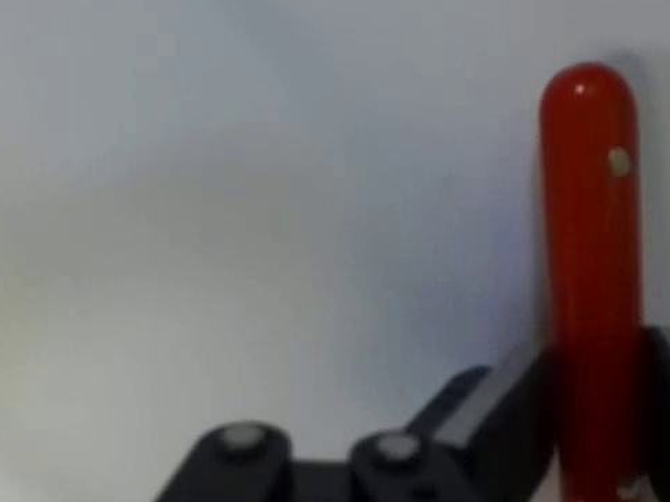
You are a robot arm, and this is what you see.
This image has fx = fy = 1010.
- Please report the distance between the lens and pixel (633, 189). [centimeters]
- About 15.9 cm.
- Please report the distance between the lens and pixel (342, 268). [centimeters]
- About 17.6 cm.
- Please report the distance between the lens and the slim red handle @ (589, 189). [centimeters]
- About 15.6 cm.
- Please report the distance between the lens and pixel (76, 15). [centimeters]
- About 17.6 cm.
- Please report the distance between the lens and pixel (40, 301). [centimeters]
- About 17.8 cm.
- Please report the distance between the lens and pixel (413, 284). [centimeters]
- About 17.6 cm.
